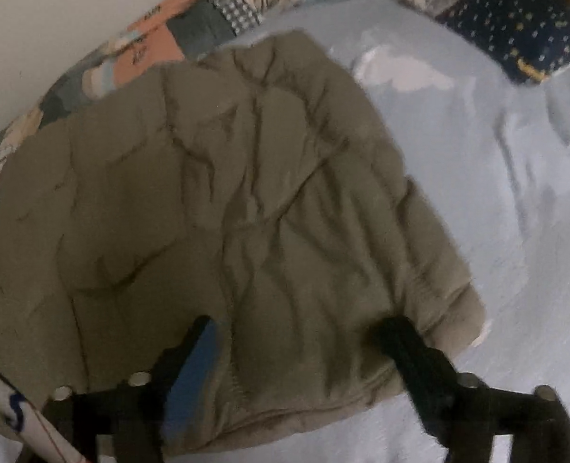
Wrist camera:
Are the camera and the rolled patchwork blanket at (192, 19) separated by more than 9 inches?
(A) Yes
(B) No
A
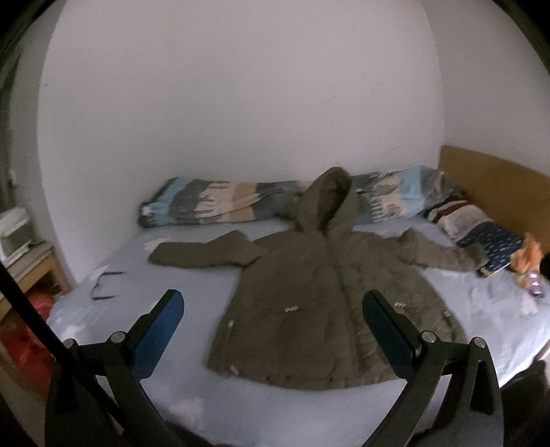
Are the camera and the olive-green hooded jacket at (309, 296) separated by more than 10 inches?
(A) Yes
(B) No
A
